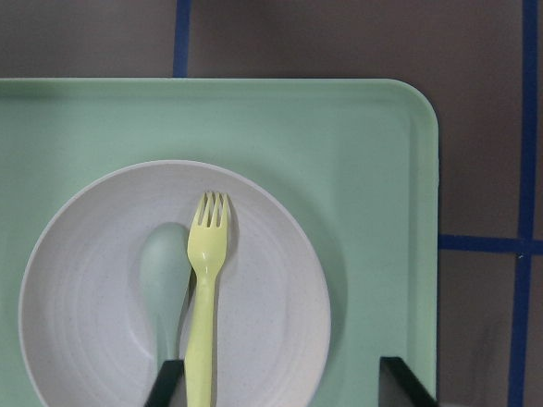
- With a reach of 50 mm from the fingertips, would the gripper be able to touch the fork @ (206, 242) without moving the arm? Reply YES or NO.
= NO
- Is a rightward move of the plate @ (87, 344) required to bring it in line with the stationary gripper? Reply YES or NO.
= YES
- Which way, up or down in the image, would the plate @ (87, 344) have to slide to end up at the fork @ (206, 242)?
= up
